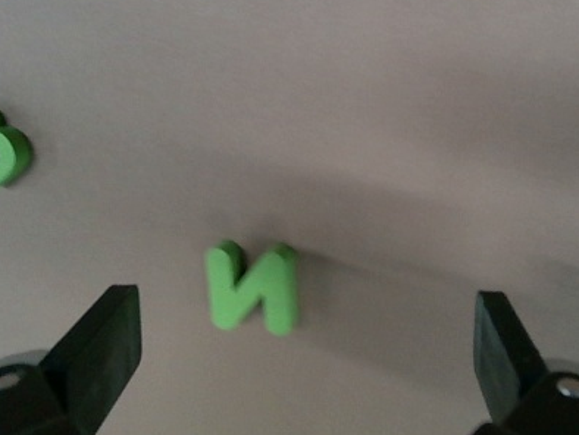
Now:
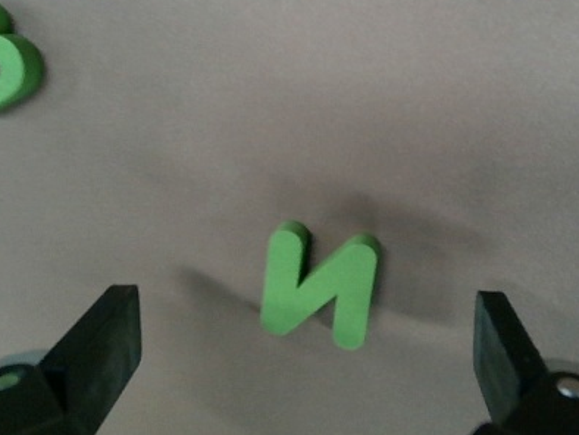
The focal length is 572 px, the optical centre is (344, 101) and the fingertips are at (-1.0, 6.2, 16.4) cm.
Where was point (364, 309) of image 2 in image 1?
[287, 303]
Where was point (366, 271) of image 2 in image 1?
[281, 274]
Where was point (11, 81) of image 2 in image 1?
[7, 162]
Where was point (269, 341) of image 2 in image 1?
[221, 335]
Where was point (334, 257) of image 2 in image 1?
[257, 265]
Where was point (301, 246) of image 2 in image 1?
[232, 259]
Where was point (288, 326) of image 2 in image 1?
[230, 323]
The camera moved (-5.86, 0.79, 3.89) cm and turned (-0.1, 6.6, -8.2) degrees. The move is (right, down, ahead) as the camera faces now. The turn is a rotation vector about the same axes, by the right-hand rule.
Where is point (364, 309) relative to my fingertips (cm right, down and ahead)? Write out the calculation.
Match in image 1: (287, 303)
Lens distortion: small
With the camera's turn undone = (287, 303) rotated by (0.1, -6.6, 8.2) degrees = (191, 291)
Shift in x = 191 - 364 = -173 px
Pixels from centre = 191 - 344 = -153 px
Depth = (focal length × move right - pixels from centre × move ahead) / shift = (572 × (-5.86) - (-153) × 3.89) / (-173) = (-3351.92 - (-595.17)) / (-173) = -2756.75 / (-173) = 15.9 cm
Right of the camera = (x - centre x) × depth / focal length = (364 - 344) × 15.9 / 572 = 0.6 cm
Down from the camera = (y - centre y) × depth / focal length = (309 - 101) × 15.9 / 572 = 5.8 cm
From the fingertips = (right, down, depth) - fingertips = (0.6, 5.8, 15.9) - (-1.0, 6.2, 16.4) = (1.6, -0.4, -0.5) cm
Is that point where the fingertips would close? yes
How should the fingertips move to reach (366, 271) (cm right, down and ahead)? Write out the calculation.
Match in image 1: (281, 274)
Lens distortion: small
With the camera's turn undone = (281, 274) rotated by (0.1, -6.6, 8.2) degrees = (189, 261)
Shift in x = 189 - 366 = -177 px
Pixels from centre = 189 - 344 = -155 px
Depth = (focal length × move right - pixels from centre × move ahead) / shift = (572 × (-5.86) - (-155) × 3.89) / (-177) = (-3351.92 - (-602.95)) / (-177) = -2748.97 / (-177) = 15.5 cm
Right of the camera = (x - centre x) × depth / focal length = (366 - 344) × 15.5 / 572 = 0.6 cm
Down from the camera = (y - centre y) × depth / focal length = (271 - 101) × 15.5 / 572 = 4.6 cm
From the fingertips = (right, down, depth) - fingertips = (0.6, 4.6, 15.5) - (-1.0, 6.2, 16.4) = (1.6, -1.6, -0.9) cm
Is that point where the fingertips would close? maybe
